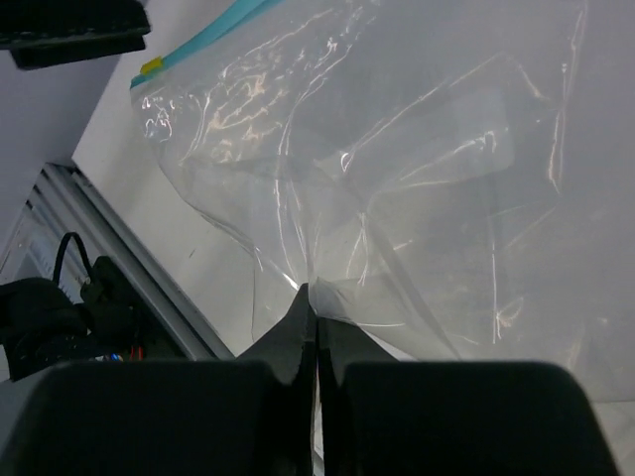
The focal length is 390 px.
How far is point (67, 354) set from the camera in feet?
1.236

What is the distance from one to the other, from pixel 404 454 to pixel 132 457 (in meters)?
0.020

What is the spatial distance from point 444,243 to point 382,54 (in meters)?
0.178

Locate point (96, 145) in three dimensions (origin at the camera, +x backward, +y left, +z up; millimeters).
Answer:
(-538, 314, 136)

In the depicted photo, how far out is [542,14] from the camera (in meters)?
0.292

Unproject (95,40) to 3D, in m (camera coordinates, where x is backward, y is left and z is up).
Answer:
(-0.206, 0.121, 0.108)

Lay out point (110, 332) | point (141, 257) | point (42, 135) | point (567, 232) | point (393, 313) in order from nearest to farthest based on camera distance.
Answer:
1. point (567, 232)
2. point (393, 313)
3. point (110, 332)
4. point (141, 257)
5. point (42, 135)

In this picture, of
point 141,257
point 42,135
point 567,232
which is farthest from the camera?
point 42,135

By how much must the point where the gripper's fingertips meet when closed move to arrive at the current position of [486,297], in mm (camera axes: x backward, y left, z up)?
(-147, -128, -23)

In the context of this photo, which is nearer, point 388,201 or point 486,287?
point 486,287

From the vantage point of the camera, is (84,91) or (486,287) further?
(84,91)

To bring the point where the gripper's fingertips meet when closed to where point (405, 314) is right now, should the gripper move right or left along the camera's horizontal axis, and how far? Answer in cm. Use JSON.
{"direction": "right", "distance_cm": 7.0}

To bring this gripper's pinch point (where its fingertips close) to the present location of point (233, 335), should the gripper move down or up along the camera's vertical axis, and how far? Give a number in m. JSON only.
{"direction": "down", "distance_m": 0.079}

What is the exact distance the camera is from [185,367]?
0.034m

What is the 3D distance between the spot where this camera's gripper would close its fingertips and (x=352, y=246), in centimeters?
18.8

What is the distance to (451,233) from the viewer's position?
1.020 feet

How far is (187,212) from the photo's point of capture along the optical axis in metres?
0.449

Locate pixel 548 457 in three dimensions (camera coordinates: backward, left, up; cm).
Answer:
(-2.9, -1.7, -1.6)

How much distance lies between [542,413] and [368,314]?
298mm

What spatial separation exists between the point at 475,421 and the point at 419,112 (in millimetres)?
330

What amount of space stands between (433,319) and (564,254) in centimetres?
10.6

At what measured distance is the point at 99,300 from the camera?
0.496 m

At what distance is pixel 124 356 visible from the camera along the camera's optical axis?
1.494 feet

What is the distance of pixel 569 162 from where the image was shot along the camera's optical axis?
279 millimetres

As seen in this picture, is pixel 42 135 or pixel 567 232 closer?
pixel 567 232

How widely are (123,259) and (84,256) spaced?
60 millimetres

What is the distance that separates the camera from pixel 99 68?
554 millimetres
